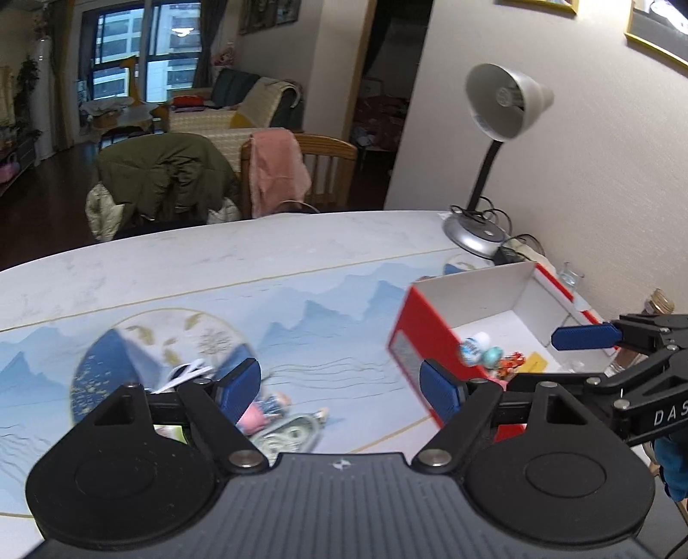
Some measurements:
the spot at <467, 548> distance from lens - 3.4 centimetres.
depth reading for the spot at <460, 109> - 89.9 centimetres.
closer one (the spot at <328, 99>, the spot at <403, 425>) - The spot at <403, 425>.
the spot at <577, 413> z distance from camera - 6.9 centimetres.
the spot at <458, 125> camera distance - 92.6 centimetres.
